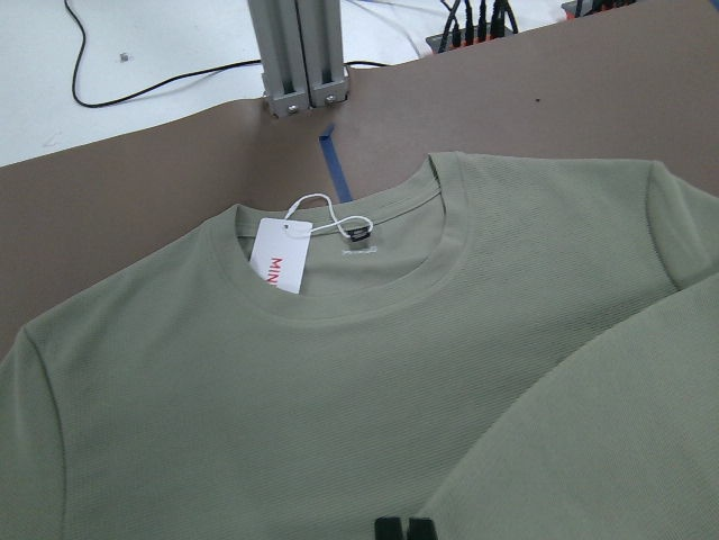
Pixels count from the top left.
The spot at [92, 27] is at a depth of 644 millimetres.
The estimated depth of the spot at [353, 145] from the camera is 427 millimetres.
From the viewpoint of this photo, the spot at [134, 232] is 395 millimetres away.
The real-world distance between the spot at [353, 145] and the spot at [452, 363] is approximately 195 millimetres.
Of the spot at [387, 381] and the spot at [536, 141], nearest the camera position is the spot at [387, 381].
The distance between the lens and the spot at [219, 203] is 406 millimetres.
Relative to the camera, the spot at [452, 363] sits at a depth of 347 millimetres.
